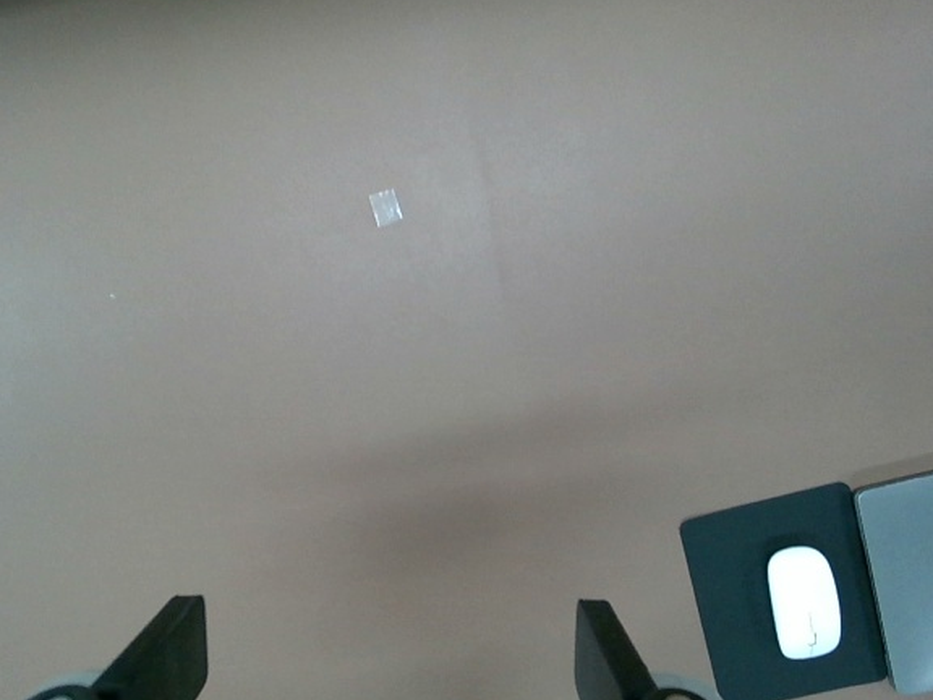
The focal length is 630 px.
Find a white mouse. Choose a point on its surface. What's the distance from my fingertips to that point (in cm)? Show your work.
Where the fingertips would meet: pixel (393, 612), depth ≈ 16.4 cm
White mouse: pixel (804, 593), depth ≈ 59.0 cm
Ahead = object depth - fingertip depth = 59.0 - 16.4 = 42.6 cm
Right of the fingertips ≈ 36.3 cm
Down from the fingertips ≈ 14.5 cm
Straight-line distance = √(ahead² + right² + down²) = √(42.6² + 36.3² + 14.5²) = 57.8 cm
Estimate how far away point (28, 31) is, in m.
0.577
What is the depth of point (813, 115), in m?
0.547
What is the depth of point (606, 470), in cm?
60.1
